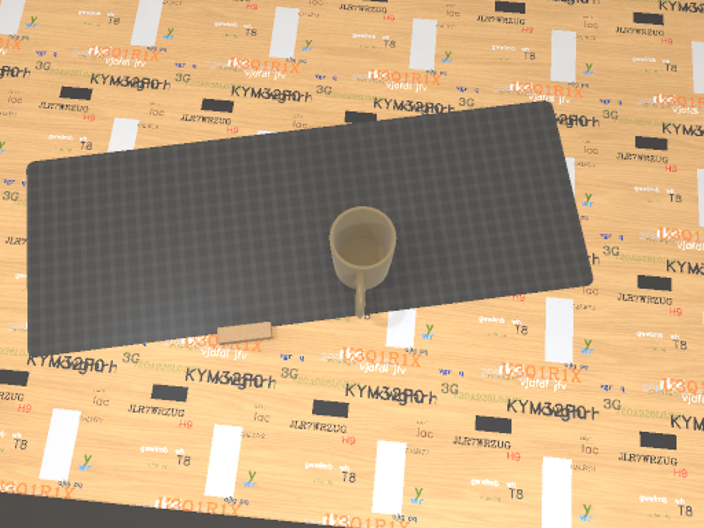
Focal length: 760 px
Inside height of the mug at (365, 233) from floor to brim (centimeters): 8.5 centimetres
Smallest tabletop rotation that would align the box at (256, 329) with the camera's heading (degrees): 83°
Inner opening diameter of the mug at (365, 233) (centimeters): 6.3 centimetres
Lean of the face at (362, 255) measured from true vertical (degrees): 90°
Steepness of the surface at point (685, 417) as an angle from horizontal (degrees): 0°
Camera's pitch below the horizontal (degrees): 73°
